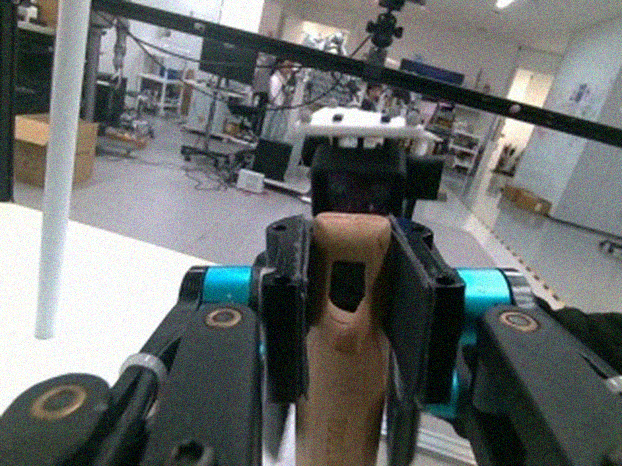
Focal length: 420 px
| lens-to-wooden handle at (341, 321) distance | 9cm |
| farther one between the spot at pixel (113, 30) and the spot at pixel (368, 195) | The spot at pixel (113, 30) |
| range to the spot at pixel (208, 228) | 229cm |
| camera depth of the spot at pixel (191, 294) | 8cm |
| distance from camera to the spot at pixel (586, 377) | 6cm |
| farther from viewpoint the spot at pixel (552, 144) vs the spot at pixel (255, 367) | The spot at pixel (552, 144) |
